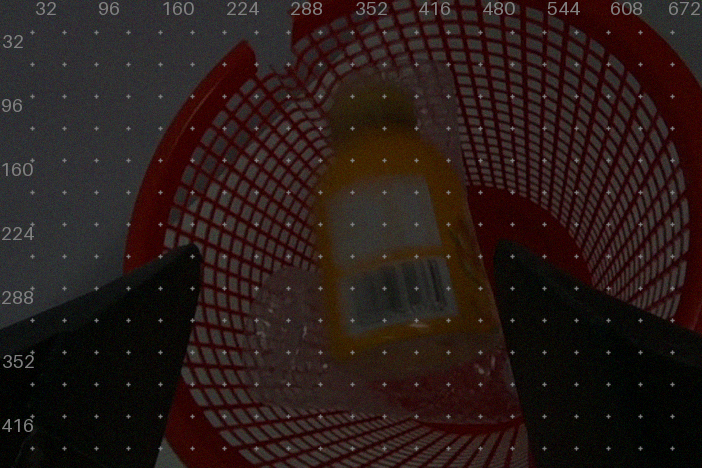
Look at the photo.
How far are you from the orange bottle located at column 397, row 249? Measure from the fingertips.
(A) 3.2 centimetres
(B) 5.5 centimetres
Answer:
(B) 5.5 centimetres
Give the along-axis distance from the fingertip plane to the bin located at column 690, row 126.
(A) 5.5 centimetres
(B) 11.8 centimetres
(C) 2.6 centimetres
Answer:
(A) 5.5 centimetres
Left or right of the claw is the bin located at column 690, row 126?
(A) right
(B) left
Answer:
(A) right
